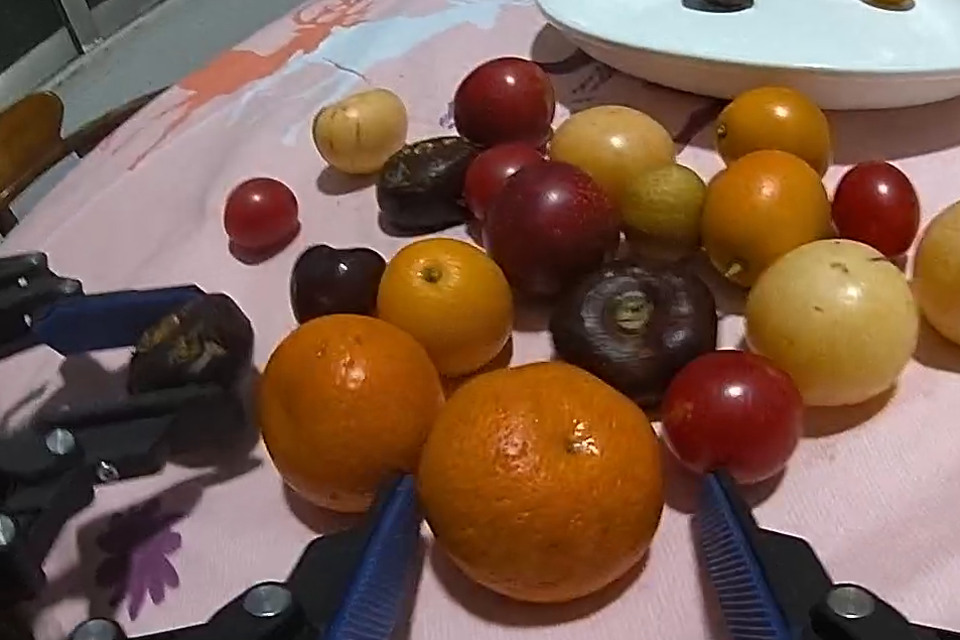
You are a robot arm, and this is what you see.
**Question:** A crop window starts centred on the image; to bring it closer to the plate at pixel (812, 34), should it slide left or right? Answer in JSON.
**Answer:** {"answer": "right"}

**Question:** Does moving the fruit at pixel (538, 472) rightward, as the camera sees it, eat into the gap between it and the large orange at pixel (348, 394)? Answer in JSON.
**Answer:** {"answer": "no"}

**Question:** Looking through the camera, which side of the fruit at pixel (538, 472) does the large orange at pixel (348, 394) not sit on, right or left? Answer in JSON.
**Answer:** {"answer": "right"}

